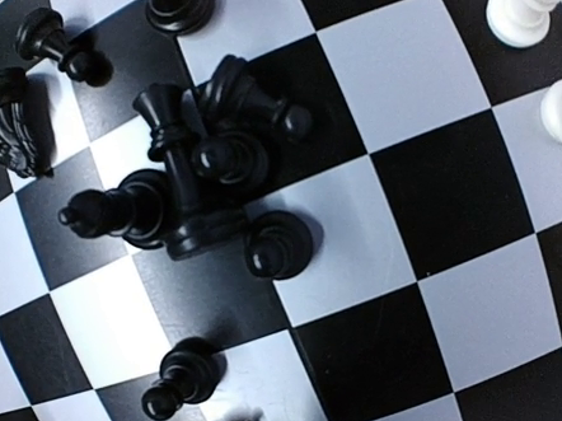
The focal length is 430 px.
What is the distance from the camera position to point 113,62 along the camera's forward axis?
0.105 metres

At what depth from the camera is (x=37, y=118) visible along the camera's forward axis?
110mm

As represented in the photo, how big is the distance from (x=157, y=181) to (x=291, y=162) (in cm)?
3.1

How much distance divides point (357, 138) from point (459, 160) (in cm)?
2.4

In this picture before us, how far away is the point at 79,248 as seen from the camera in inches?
4.32

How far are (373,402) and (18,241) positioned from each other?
0.363 feet

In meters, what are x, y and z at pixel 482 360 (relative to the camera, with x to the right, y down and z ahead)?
(0.050, 0.037, 0.094)

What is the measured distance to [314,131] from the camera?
98 mm

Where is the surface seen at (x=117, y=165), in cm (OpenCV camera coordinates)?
(-4.2, -1.2, 10.6)

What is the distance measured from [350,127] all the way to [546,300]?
0.210 feet

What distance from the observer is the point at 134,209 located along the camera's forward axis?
0.085 m

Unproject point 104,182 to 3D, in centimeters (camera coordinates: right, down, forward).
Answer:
(-4.6, -0.8, 10.7)

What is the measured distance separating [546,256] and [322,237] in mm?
55

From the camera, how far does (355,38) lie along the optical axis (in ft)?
0.311

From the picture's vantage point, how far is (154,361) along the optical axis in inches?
4.26

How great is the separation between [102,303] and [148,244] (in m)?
0.026

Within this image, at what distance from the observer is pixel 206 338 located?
0.346 ft

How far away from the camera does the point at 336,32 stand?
3.75 inches
